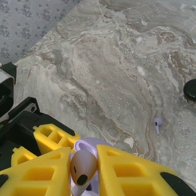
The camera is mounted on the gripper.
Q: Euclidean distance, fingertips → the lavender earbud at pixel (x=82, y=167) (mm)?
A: 12 millimeters.
